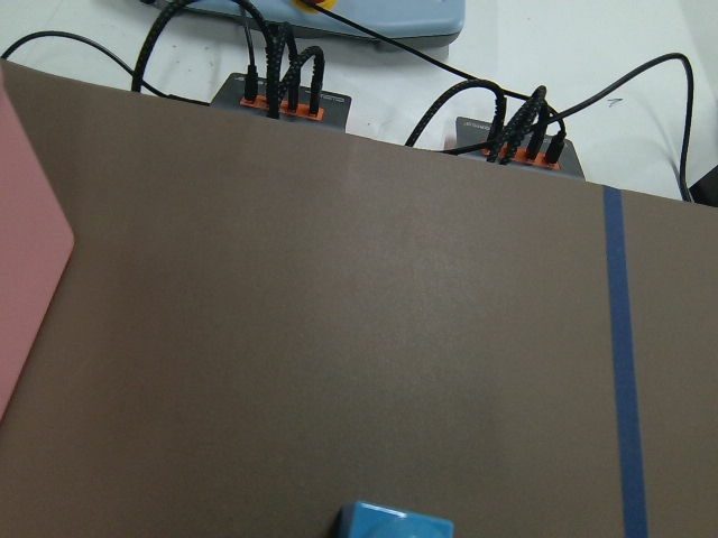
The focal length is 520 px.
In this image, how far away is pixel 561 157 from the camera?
386 mm

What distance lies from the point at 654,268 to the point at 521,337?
0.281 feet

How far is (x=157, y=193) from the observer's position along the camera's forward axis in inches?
9.41

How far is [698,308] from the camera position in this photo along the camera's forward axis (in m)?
0.253

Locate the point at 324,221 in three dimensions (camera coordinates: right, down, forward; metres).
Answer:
(-0.017, -0.022, 0.245)

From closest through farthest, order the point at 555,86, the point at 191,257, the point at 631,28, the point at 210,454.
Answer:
the point at 210,454
the point at 191,257
the point at 555,86
the point at 631,28

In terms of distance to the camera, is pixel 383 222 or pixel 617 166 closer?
pixel 383 222

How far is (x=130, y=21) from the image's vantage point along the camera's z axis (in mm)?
425

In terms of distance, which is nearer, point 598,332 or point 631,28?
point 598,332

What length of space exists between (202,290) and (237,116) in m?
0.098

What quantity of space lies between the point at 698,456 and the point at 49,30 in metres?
0.509

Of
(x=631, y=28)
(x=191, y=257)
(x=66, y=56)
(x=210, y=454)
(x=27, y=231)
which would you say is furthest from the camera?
(x=631, y=28)

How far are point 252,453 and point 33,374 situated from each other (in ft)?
0.292

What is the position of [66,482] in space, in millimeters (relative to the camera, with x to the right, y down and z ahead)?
(-104, 76, 183)

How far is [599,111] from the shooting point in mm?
455

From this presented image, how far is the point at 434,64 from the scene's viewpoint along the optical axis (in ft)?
1.357

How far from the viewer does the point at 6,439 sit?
18.6 centimetres

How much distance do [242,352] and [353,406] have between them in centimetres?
5.0

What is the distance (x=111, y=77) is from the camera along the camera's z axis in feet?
1.301

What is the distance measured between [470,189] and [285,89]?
0.479 ft

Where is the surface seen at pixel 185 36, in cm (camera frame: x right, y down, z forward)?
(-14.3, -18.9, 42.5)

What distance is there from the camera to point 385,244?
244 millimetres

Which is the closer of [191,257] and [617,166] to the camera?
[191,257]
